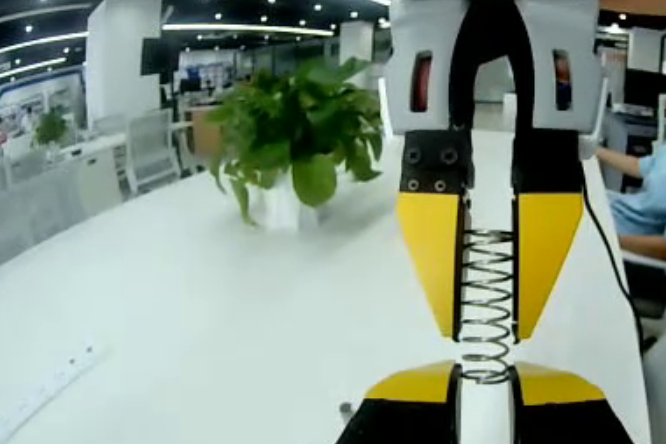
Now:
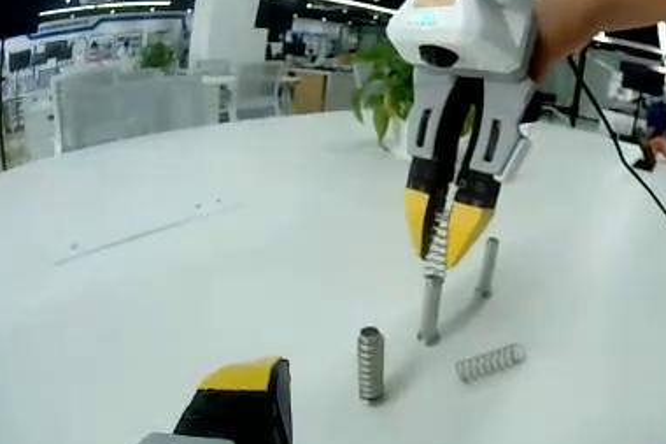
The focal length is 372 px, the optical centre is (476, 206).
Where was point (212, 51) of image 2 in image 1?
[108, 106]
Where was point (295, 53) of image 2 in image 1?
[191, 89]
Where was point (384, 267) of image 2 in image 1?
[249, 427]
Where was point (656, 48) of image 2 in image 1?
hidden
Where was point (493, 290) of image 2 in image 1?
hidden
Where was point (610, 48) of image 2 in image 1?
hidden
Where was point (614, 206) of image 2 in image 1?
hidden
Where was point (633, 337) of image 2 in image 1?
out of view
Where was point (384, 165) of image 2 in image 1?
[254, 246]
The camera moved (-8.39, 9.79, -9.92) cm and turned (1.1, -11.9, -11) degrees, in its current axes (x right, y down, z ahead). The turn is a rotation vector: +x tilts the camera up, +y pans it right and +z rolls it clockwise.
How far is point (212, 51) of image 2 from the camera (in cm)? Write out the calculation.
In image 1: (108, 106)
Lens distortion: too large to triangulate
Depth ≈ 398.3 cm
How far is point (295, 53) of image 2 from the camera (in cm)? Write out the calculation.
In image 1: (191, 89)
Lens distortion: too large to triangulate
Depth ≈ 523.0 cm
